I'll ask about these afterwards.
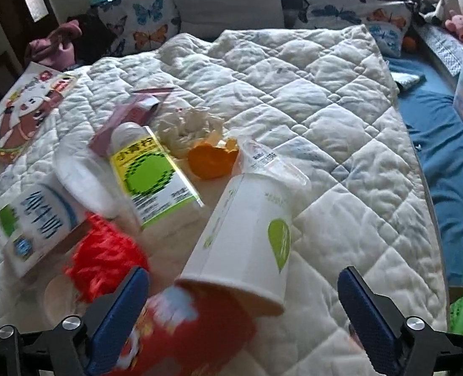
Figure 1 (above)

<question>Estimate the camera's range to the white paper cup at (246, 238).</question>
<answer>Roughly 14.4 centimeters.</answer>
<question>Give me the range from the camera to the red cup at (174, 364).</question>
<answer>Roughly 10.7 centimeters.</answer>
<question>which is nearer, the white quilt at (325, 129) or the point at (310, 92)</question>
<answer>The white quilt at (325, 129).</answer>
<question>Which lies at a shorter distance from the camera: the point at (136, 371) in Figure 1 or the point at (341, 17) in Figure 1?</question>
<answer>The point at (136, 371) in Figure 1.</answer>
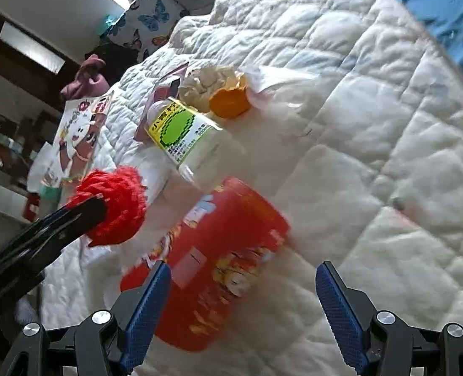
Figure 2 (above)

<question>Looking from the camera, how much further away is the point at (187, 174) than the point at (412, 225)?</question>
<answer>Roughly 8.4 centimeters.</answer>
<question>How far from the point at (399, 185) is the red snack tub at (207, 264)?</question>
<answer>Roughly 13.1 centimeters.</answer>
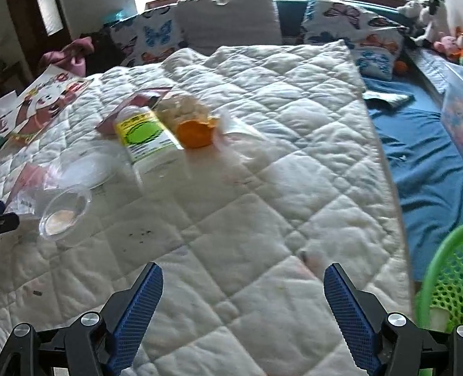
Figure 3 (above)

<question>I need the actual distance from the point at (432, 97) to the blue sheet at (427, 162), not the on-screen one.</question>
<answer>Roughly 55.4 centimeters.</answer>
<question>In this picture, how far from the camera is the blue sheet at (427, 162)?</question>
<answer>Roughly 63.6 centimeters.</answer>
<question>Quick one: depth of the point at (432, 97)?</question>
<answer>Roughly 90.1 centimeters.</answer>
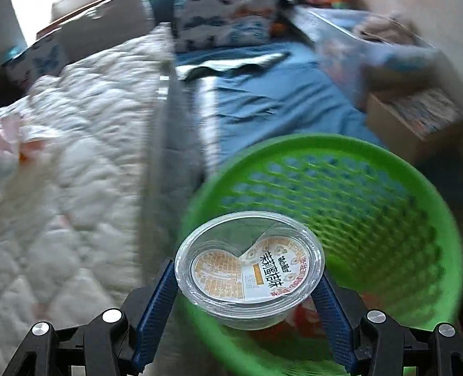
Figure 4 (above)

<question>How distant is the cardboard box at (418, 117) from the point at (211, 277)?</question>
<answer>Roughly 75.4 centimeters.</answer>
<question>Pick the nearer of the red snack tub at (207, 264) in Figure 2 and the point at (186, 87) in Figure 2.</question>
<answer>The red snack tub at (207, 264) in Figure 2.</answer>
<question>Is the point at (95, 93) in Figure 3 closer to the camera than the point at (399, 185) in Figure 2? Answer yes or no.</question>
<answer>No.</answer>
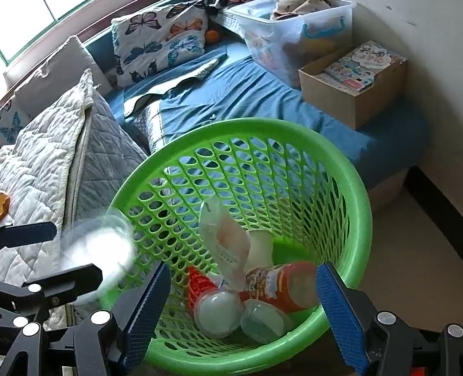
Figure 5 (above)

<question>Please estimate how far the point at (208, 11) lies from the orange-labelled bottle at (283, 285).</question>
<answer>Roughly 156.2 centimeters.</answer>
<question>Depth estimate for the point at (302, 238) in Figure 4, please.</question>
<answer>Roughly 11.6 centimeters.</answer>
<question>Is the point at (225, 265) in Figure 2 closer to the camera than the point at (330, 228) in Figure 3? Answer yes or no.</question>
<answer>Yes.</answer>
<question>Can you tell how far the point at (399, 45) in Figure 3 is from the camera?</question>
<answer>Roughly 106.8 centimeters.</answer>
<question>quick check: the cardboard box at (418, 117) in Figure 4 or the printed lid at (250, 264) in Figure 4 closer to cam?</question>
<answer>The printed lid.</answer>
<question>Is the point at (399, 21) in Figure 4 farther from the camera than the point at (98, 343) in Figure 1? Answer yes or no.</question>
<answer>Yes.</answer>
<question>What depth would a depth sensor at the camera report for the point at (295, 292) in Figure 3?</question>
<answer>Roughly 17.3 centimeters.</answer>
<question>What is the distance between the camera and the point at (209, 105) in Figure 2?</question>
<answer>Roughly 24.6 centimeters.</answer>
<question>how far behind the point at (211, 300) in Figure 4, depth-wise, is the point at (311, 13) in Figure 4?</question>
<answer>Roughly 67.8 centimeters.</answer>
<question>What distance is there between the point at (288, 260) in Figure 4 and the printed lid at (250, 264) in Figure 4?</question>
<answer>Roughly 1.8 centimeters.</answer>
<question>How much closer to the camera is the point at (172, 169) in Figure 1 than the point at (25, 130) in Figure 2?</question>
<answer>220.8 centimeters.</answer>
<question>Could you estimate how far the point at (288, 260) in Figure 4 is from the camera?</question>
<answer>Roughly 11.1 centimeters.</answer>
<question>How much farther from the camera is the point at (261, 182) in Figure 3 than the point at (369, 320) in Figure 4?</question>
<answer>18.5 centimeters.</answer>
